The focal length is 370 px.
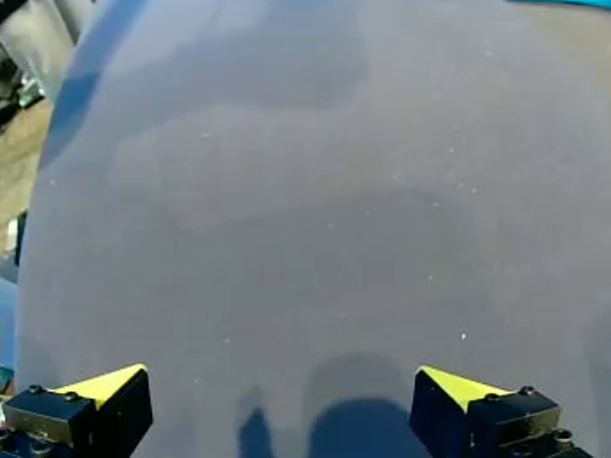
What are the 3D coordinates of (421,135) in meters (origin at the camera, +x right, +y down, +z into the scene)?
(0.101, -0.081, 0.303)

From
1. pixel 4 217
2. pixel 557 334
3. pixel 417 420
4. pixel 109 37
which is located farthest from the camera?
pixel 4 217

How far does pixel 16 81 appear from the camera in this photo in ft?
5.470

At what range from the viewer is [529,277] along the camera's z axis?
0.240 m

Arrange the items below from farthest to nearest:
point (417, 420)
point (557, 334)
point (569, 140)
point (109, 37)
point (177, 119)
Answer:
point (109, 37) > point (177, 119) > point (569, 140) > point (557, 334) > point (417, 420)

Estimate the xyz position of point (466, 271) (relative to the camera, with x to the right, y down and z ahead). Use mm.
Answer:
(118, 30, 250)

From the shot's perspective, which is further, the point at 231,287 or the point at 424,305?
the point at 231,287

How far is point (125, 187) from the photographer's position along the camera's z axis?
0.326 meters

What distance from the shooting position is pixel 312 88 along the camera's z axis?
0.342 meters

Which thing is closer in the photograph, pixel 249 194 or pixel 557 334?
pixel 557 334

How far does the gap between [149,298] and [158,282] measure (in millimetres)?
15

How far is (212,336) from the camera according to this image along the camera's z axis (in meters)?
0.256

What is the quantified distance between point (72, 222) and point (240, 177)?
184 mm

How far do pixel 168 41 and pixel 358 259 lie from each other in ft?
1.257

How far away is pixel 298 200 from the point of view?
29.3 cm

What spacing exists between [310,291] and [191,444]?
5.70 inches

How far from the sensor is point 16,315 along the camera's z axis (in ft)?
0.938

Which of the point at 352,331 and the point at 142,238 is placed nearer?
the point at 352,331

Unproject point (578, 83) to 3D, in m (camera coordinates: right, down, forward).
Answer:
(0.312, -0.167, 0.309)

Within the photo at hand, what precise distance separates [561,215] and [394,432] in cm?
21.6

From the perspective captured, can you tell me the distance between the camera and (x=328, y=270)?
26.6 centimetres

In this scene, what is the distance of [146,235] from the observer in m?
0.300

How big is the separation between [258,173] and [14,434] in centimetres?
27.1
